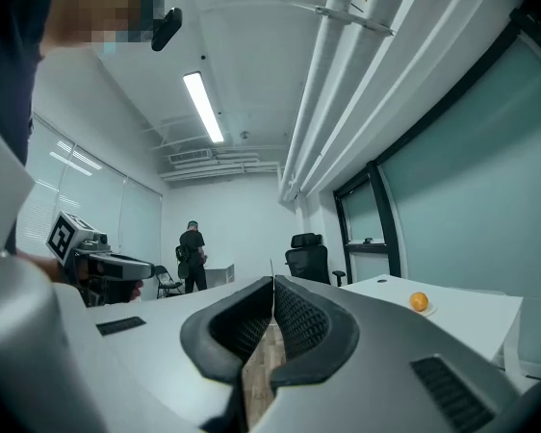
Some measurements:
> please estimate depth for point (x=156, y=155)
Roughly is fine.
2.8 m.
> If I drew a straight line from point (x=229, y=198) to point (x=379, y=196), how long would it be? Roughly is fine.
3.0 m.
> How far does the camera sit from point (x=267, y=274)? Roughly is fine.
3.1 m.
